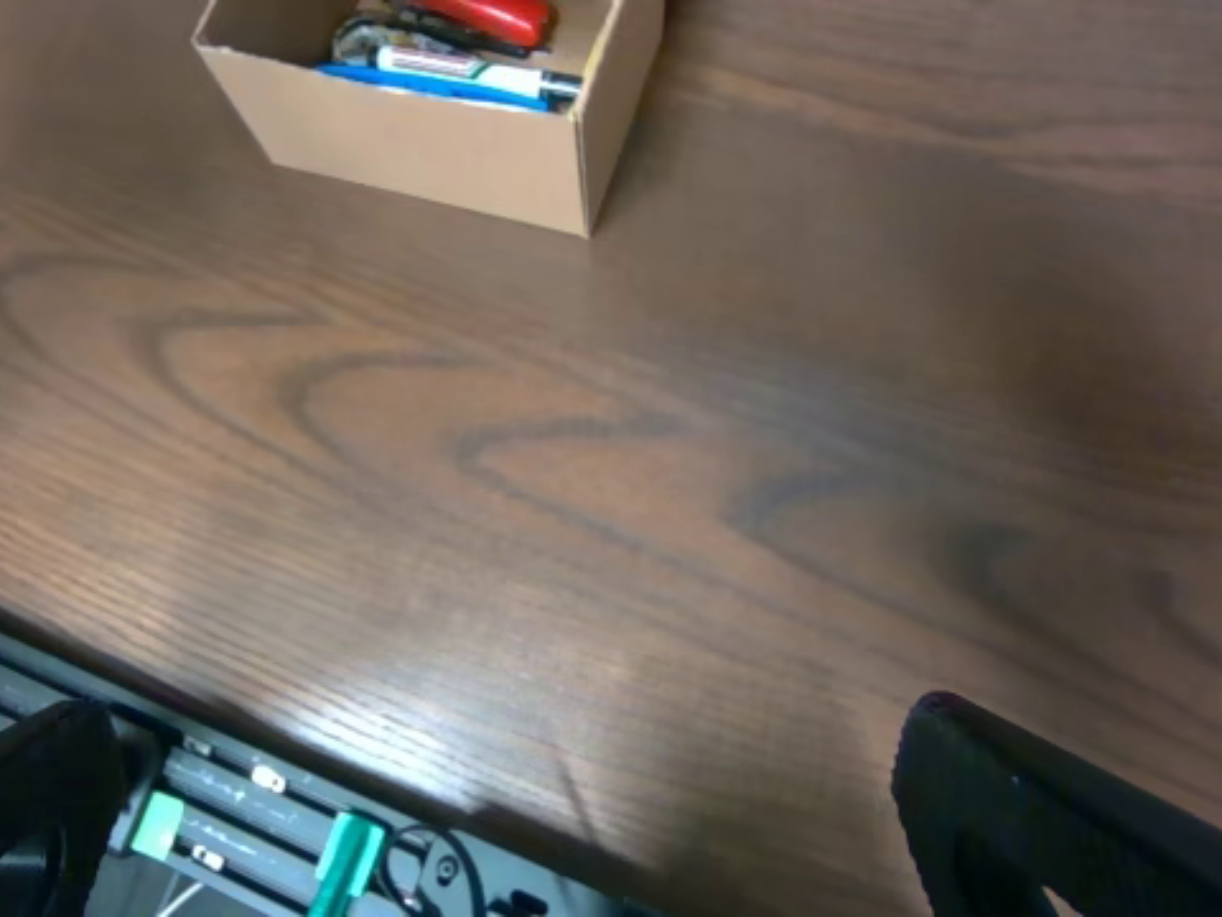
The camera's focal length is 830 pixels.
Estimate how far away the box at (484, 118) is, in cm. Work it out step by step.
Physical size ≈ 19.8 cm
Opposite edges: (245, 118), (630, 118)
Apparent size = 630 - 245 = 385 px
Depth = focal length × physical size / apparent size = 830 × 19.8 / 385 = 42.7 cm
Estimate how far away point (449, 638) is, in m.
0.39
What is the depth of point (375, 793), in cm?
37.3
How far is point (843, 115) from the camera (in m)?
0.43
